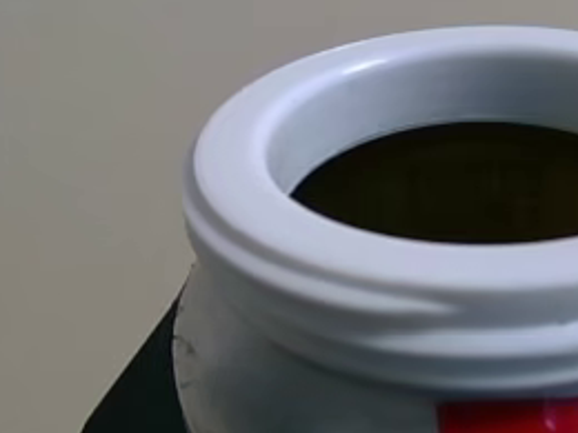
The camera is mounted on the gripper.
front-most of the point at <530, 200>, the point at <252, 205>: the point at <252, 205>
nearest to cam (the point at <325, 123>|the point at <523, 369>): the point at <523, 369>
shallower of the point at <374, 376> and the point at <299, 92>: the point at <374, 376>
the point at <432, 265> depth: 6.8 cm
